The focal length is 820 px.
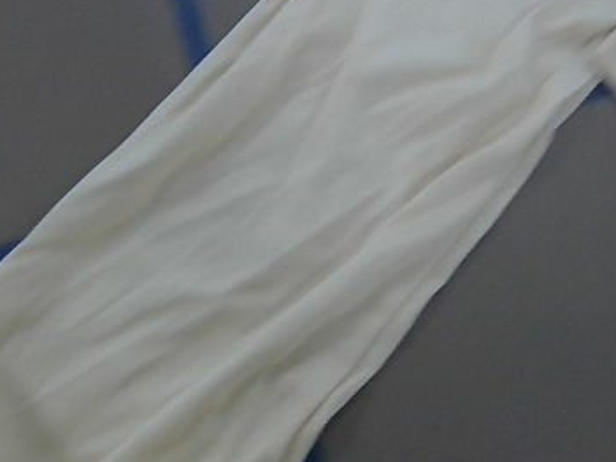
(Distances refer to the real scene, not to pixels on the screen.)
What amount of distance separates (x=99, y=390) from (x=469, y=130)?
16.2cm

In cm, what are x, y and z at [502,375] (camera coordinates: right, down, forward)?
(6.5, 4.8, 27.3)

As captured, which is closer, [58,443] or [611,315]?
[58,443]

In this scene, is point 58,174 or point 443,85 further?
point 443,85

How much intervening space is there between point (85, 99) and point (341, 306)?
12.2cm

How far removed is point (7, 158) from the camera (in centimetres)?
29.1

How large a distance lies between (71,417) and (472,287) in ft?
0.459

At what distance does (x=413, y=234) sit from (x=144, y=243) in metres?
0.094

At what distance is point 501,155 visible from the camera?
0.304 metres

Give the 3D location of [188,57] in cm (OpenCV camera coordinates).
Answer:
(-4.5, -6.6, 31.2)

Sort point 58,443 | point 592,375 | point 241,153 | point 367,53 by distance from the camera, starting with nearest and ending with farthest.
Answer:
point 58,443, point 592,375, point 241,153, point 367,53

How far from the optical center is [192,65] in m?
0.311

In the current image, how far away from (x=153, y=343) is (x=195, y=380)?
0.018m

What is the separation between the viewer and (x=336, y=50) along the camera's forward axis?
1.040ft

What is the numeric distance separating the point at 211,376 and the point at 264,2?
15.0cm

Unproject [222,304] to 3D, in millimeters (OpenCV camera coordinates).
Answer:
(-29, 25, 273)

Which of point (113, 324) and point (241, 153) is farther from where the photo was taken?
point (241, 153)

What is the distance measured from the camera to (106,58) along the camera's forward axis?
0.309 metres

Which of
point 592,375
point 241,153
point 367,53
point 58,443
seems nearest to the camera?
point 58,443

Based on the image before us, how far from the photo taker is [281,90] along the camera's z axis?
0.308 m

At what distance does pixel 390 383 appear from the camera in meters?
0.269

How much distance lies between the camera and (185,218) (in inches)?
11.24

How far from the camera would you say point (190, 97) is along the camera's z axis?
0.993ft
